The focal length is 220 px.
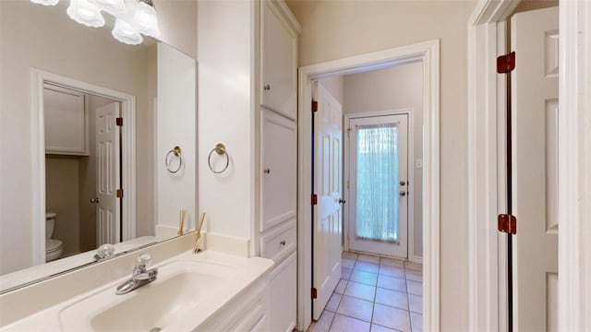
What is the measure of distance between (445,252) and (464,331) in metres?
0.45

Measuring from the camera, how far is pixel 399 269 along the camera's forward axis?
276 centimetres

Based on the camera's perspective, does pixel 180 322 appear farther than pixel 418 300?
No

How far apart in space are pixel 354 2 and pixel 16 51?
1.80 meters

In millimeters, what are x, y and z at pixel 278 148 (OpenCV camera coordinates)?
(-111, -117, 1451)

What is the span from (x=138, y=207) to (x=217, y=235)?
1.40ft

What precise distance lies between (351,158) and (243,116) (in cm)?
236

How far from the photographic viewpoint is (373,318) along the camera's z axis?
6.18 feet

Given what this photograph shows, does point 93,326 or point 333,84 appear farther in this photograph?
point 333,84

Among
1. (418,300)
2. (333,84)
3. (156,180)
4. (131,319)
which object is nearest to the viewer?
(131,319)

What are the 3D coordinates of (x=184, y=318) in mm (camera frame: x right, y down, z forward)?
(-354, 486, 708)

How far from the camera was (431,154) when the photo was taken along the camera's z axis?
4.52ft

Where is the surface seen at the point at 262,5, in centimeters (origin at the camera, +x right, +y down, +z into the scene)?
(-19, -93, 128)

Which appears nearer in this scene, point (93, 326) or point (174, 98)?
point (93, 326)

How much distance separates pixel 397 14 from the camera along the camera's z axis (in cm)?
149

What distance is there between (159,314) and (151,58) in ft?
4.00

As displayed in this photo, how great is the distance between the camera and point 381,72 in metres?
3.09

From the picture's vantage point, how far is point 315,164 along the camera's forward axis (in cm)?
183

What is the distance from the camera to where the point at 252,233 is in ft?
3.95

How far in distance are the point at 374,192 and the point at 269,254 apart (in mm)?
2274

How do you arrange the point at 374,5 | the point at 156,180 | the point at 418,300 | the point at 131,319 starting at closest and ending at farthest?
the point at 131,319, the point at 156,180, the point at 374,5, the point at 418,300

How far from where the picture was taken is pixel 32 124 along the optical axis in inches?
30.2

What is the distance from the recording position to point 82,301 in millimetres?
794
